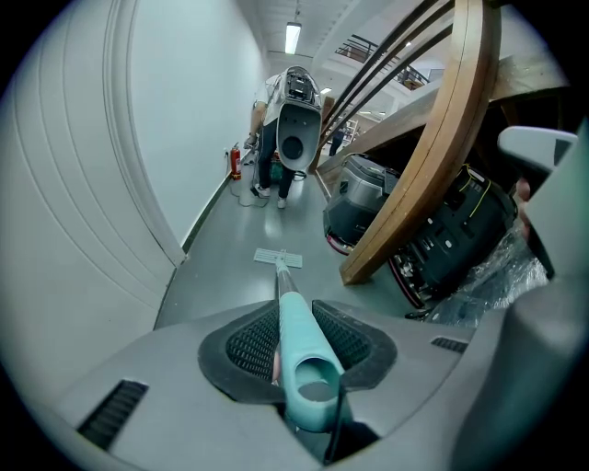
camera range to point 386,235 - 70.8 cm.
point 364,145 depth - 115.9 cm.
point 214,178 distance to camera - 150.5 cm.
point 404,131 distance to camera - 68.2 cm.
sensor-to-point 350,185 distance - 103.9 cm.
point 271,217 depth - 157.3 cm.
